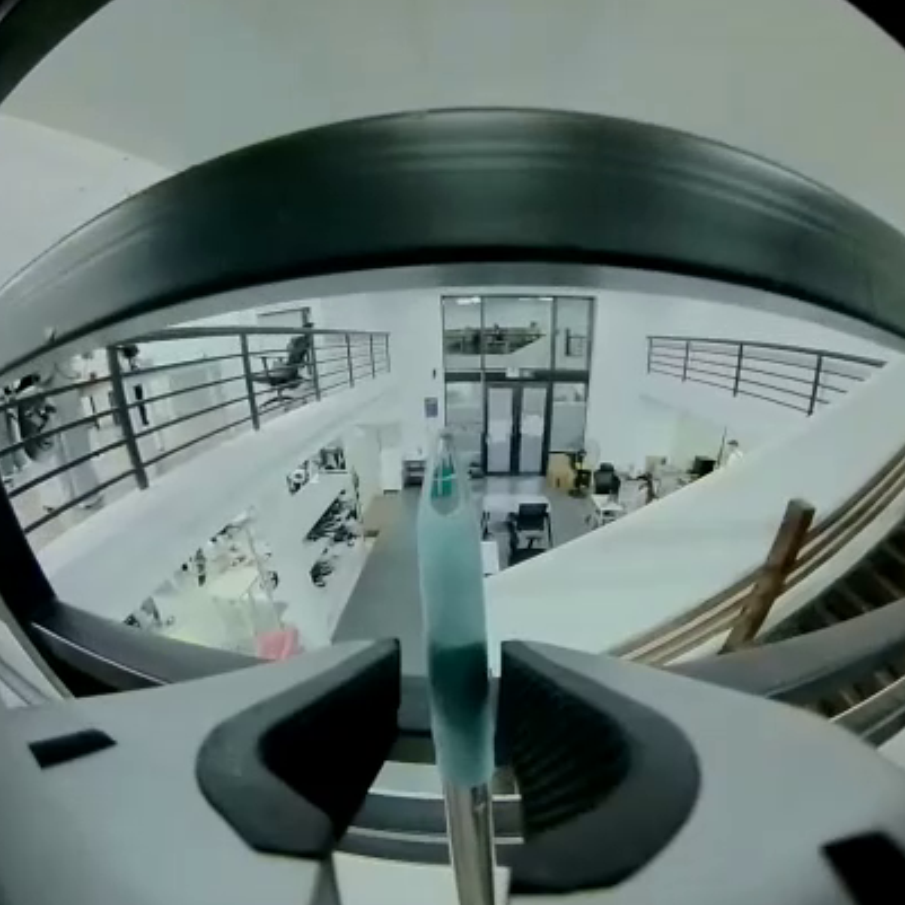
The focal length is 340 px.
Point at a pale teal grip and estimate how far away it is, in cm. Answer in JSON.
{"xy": [450, 545], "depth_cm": 10.0}
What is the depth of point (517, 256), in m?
0.050
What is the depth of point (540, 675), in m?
0.078
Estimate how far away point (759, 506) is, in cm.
173.6
